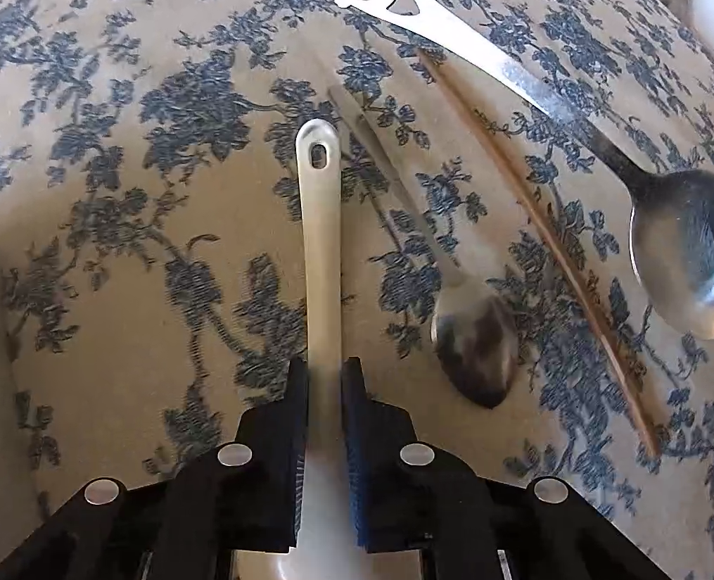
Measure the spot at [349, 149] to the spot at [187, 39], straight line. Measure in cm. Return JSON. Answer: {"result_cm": 11.0}
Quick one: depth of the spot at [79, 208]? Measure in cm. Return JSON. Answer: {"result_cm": 14.4}
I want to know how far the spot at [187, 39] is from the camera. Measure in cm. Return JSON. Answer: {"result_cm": 18.1}
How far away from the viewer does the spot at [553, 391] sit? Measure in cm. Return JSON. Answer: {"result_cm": 13.9}
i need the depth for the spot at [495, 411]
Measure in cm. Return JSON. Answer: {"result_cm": 13.5}
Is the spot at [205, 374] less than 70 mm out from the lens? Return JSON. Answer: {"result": false}
